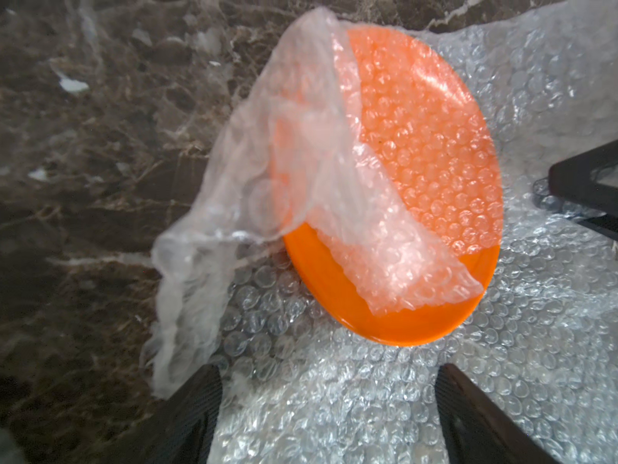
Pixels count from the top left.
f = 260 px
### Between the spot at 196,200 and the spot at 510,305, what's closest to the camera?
spot at 196,200

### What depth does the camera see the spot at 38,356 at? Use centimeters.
8.8

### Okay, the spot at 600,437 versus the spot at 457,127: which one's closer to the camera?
spot at 457,127

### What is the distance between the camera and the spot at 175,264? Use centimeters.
10.4

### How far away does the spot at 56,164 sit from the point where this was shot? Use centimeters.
9.3

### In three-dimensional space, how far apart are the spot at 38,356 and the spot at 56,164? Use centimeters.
5.8

